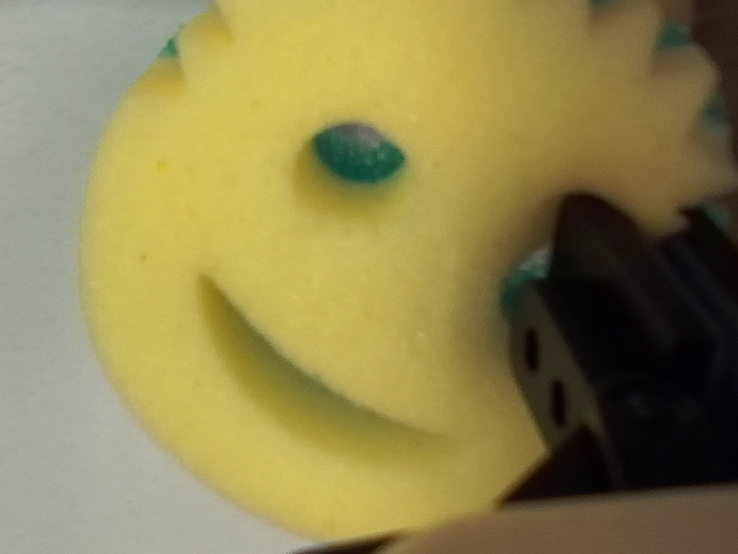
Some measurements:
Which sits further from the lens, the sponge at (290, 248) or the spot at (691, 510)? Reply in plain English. The sponge at (290, 248) is further.
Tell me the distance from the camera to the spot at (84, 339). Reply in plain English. 26 centimeters or so.
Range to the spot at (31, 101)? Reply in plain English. Somewhere near 24 centimeters.
